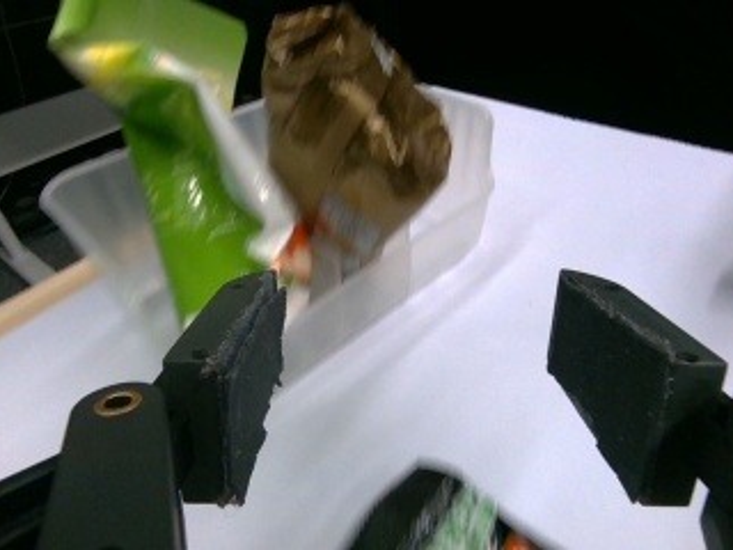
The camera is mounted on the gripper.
Q1. how far away is the spot at pixel (665, 166) from the spot at pixel (397, 338)
(in centimeters) A rough figure will do. Number only.
A1. 30

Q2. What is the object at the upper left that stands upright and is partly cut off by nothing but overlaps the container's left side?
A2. A green packet.

Q3. Is the spot at pixel (395, 305) less than 50 centimetres away from where the picture was taken? Write 1 for yes and 0 for no.
A3. 1

Q4. Which is farther from the spot the photo was taken from, the green packet located at (168, 147) or the brown packet located at (351, 127)?
A4. green packet

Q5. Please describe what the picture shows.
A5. The picture shows two black gripper fingers above a white surface, with a translucent plastic container holding green and brown packets and a partly visible dark item at the bottom edge.

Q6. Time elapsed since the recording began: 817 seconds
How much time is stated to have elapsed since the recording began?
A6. The stated elapsed time is 817 seconds.

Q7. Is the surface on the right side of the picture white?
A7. Yes, the surface on the right side is white.

Q8. I need to know which is nearer the camera, the spot at pixel (326, 88) or the spot at pixel (374, 237).
A8. spot at pixel (326, 88)

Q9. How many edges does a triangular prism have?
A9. A triangular prism has nine edges.

